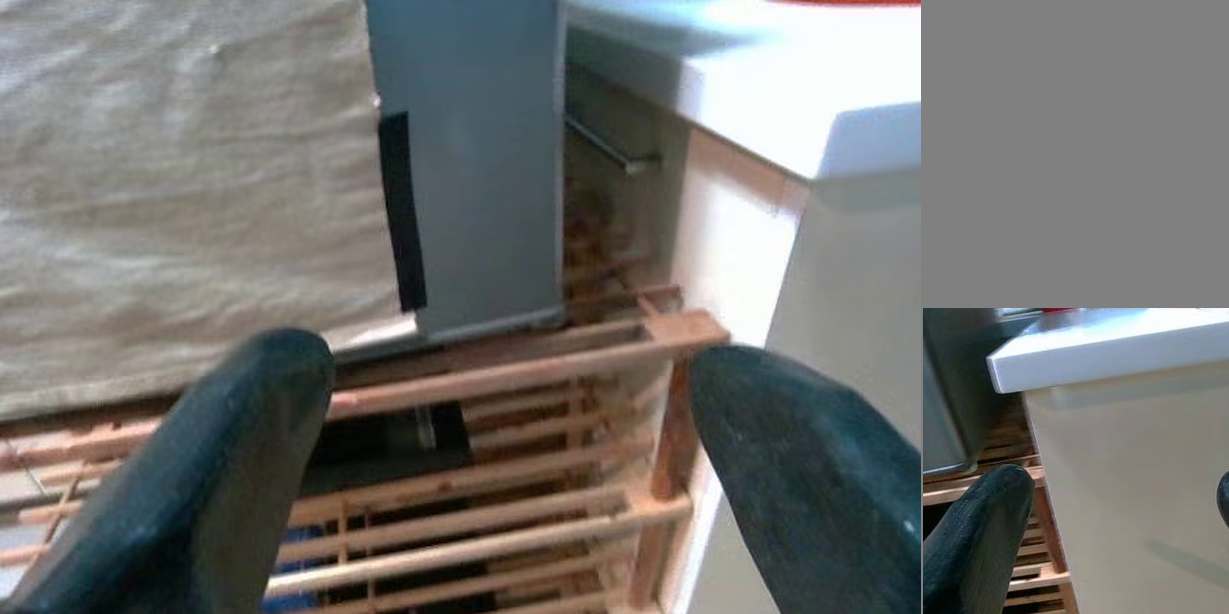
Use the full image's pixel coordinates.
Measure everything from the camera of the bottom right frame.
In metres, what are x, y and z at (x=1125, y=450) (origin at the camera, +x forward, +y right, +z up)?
(0.390, 0.059, 0.013)

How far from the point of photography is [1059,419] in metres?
0.377

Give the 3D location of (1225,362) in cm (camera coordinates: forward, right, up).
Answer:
(32.3, 14.9, 9.8)

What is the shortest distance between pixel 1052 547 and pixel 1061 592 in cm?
10.6

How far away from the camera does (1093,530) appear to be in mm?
457

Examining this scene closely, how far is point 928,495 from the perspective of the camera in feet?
1.575

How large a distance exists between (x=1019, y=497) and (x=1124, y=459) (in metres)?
0.311

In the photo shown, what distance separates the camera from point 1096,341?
31.9 centimetres

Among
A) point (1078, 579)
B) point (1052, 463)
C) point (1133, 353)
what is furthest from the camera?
point (1078, 579)

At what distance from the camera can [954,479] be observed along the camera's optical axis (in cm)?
47.9

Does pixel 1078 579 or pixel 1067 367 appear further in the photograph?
pixel 1078 579

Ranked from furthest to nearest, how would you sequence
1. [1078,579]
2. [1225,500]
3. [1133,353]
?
1. [1078,579]
2. [1133,353]
3. [1225,500]

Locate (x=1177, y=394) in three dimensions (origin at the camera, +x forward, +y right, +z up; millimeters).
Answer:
(348, 108, 71)

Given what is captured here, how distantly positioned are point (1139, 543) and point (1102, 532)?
5.7 cm

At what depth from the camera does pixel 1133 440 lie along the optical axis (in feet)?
1.253

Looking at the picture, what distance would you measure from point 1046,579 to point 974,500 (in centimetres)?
51.7

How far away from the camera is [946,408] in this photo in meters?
0.422

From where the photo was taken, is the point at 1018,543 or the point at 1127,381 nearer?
the point at 1018,543

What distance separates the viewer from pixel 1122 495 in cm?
42.4

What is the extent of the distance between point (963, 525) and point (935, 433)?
402mm

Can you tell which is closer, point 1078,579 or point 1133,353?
point 1133,353

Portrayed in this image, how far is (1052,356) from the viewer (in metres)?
0.328

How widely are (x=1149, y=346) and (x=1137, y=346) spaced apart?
0.040 feet
